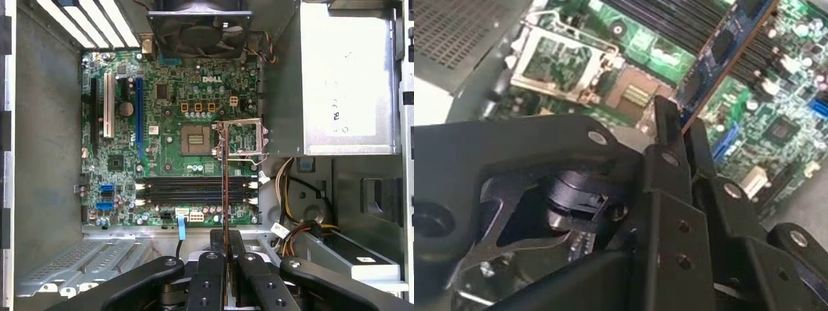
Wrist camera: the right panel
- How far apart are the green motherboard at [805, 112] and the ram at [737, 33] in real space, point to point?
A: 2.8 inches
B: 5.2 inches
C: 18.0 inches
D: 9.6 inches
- D
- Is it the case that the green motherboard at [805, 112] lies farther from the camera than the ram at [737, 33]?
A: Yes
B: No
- A
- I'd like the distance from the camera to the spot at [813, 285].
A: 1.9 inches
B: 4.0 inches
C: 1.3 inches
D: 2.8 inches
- B
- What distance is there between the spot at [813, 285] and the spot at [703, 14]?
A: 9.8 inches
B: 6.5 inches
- A
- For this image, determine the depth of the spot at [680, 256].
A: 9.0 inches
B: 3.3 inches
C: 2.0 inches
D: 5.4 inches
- B
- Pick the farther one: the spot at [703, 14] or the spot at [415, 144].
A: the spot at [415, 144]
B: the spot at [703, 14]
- B
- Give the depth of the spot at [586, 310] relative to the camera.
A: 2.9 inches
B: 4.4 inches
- A
